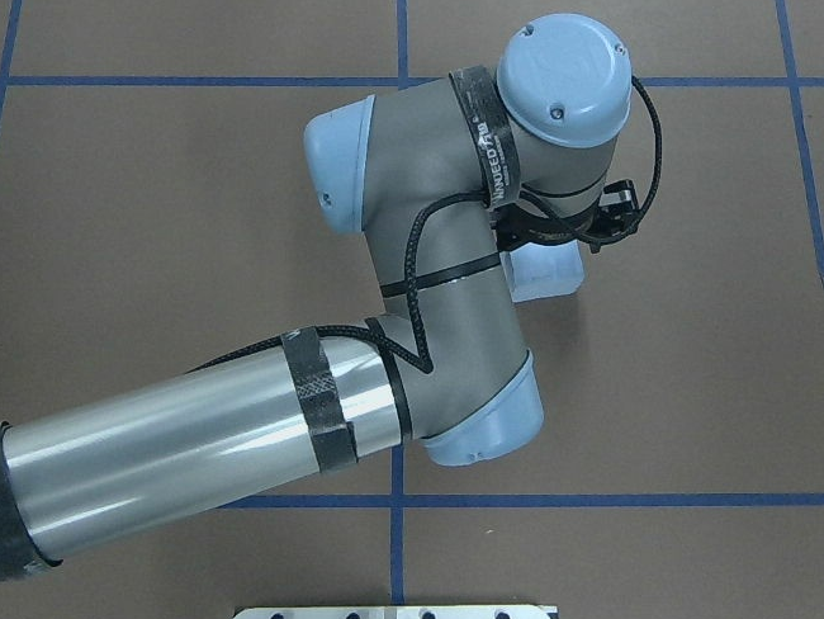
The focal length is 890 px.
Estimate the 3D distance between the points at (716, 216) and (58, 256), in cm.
62.5
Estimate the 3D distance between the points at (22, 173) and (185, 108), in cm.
16.6
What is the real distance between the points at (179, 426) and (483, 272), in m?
0.186
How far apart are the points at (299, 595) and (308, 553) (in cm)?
3.2
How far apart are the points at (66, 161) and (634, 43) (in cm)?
58.2
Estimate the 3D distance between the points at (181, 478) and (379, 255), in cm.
16.1
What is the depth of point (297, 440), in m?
0.478
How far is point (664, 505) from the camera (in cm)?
76.0
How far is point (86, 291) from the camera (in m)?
0.820
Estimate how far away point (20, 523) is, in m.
0.443
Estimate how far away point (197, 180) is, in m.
0.861
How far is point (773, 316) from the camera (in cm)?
82.0
